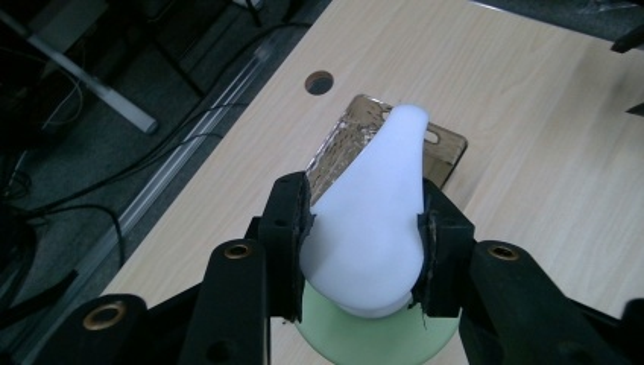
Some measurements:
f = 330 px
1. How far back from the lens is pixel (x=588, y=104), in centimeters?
44.6 cm
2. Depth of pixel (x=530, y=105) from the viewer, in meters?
0.461 m
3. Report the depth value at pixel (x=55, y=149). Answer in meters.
1.467 m
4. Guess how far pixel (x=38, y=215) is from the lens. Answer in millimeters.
1347 mm
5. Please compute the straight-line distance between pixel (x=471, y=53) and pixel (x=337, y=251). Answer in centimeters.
52.3 cm
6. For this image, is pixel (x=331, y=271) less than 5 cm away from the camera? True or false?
false
